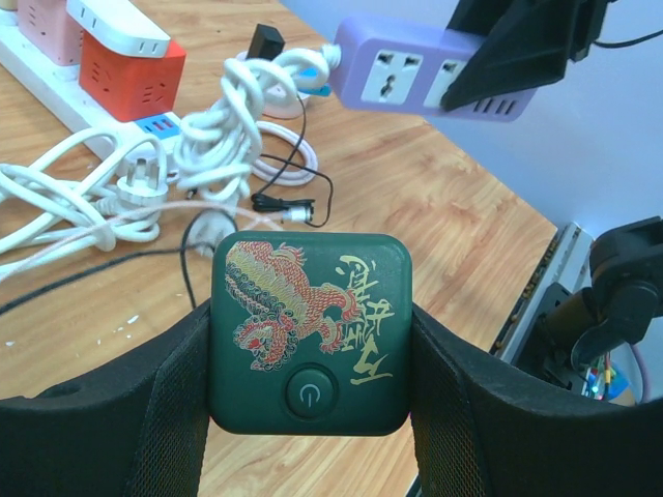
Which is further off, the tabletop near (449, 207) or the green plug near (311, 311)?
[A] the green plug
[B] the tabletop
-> [B] the tabletop
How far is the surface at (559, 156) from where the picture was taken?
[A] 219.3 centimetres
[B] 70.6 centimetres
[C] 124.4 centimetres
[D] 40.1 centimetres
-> [B] 70.6 centimetres
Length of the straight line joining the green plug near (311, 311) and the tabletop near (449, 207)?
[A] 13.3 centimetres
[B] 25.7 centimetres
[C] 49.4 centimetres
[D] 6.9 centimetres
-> [C] 49.4 centimetres
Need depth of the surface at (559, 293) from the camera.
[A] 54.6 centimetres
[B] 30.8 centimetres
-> [A] 54.6 centimetres
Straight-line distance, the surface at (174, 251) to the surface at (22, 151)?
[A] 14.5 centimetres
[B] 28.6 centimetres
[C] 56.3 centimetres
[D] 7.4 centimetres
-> [A] 14.5 centimetres
